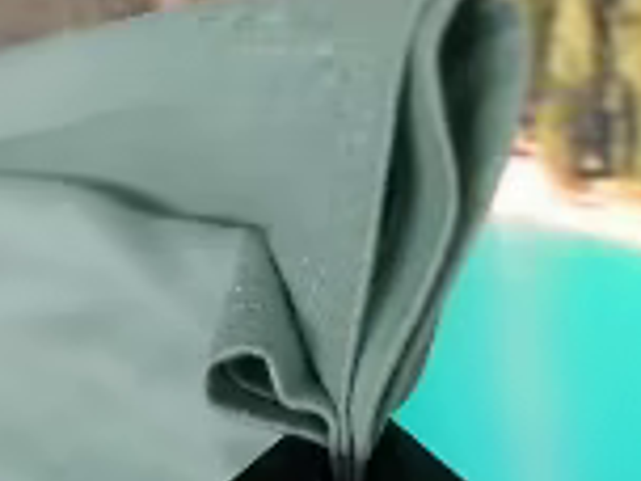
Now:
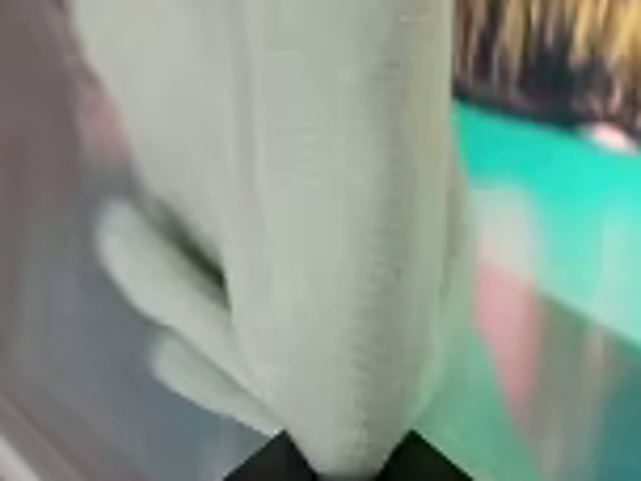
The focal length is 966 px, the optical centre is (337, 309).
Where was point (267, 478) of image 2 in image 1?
on the gripper
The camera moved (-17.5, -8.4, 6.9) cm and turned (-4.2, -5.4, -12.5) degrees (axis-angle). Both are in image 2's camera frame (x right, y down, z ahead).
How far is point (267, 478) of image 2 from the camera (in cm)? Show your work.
Same point in image 1: it moves with the camera, so can't triangulate
Depth by eye ≈ 16.3 cm
